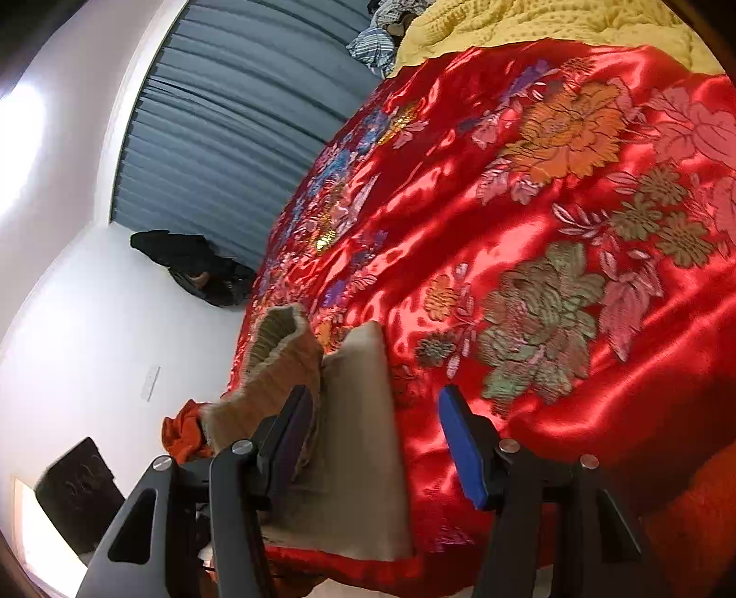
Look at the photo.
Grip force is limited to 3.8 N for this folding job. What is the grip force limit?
3.8 N
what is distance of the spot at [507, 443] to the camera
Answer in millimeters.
approximately 71 mm
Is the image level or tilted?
Tilted
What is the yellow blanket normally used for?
Keeping warm in bed
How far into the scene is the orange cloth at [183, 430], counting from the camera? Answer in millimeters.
approximately 1511 mm
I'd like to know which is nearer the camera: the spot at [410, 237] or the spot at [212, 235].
the spot at [410, 237]
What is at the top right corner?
A yellow textured blanket or cloth
